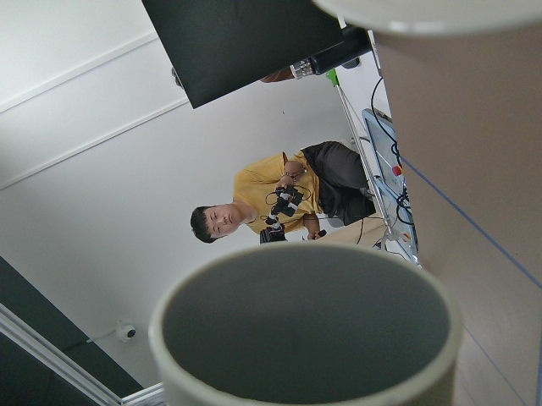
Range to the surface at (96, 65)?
2.449m

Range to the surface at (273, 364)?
0.152m

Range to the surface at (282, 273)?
0.147m

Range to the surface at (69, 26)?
2.336m

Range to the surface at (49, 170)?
2.685m

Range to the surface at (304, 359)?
0.153m

